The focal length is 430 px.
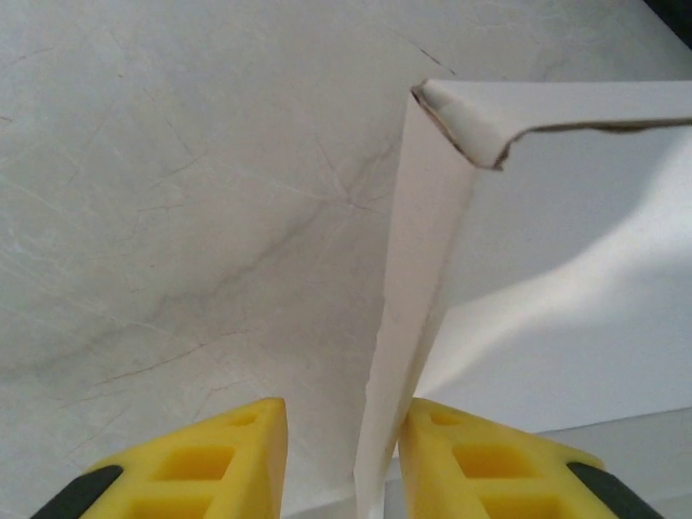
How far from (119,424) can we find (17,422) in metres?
0.026

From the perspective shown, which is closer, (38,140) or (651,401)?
(38,140)

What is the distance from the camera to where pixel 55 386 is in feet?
0.395

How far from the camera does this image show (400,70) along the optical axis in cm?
16.2

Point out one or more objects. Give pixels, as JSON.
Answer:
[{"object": "paper box", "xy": [416, 303]}]

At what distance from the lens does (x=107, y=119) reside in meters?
0.130

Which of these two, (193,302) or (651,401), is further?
(651,401)

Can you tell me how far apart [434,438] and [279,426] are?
0.100 feet

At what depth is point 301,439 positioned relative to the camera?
141 millimetres

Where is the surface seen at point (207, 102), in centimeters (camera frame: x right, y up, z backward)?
(-4.4, 5.2, -13.9)

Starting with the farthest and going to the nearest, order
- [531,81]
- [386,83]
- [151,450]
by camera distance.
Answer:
1. [531,81]
2. [386,83]
3. [151,450]

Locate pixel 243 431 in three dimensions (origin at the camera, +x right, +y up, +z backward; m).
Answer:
(-0.017, -0.030, -0.074)

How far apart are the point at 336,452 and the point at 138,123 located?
12.5cm

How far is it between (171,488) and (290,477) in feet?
0.295

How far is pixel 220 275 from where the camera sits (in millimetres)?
137

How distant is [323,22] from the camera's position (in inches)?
6.05

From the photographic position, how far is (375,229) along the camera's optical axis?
15.4cm

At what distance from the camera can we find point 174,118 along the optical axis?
0.136m
